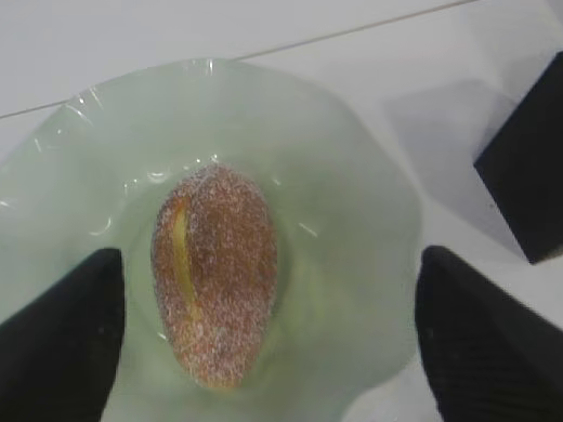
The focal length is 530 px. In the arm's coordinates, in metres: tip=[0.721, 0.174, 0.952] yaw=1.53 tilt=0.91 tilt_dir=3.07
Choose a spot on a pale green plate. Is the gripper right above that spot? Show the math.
Pale green plate: pixel (82, 188)
Spot straight below the gripper: (249, 386)
Error right in the image ≈ -0.095 m
Error up in the image ≈ 0.095 m
Image right, in the arm's axes = (cos(yaw), sin(yaw)) = (cos(1.53), sin(1.53)) = (0.041, 0.999)
Image up, in the arm's axes = (-sin(yaw), cos(yaw)) = (-0.999, 0.041)
Move = error right × image right + error up × image up = -0.095 × (0.041, 0.999) + 0.095 × (-0.999, 0.041) = (-0.099, -0.091) m
Goal = tip + move = (0.721, 0.174) + (-0.099, -0.091) = (0.622, 0.083) m
Length of the move = √((-0.099)² + (-0.091)²) = 0.134 m
Lined up (within 0.02 m)? 0.134 ≥ 0.02, so no
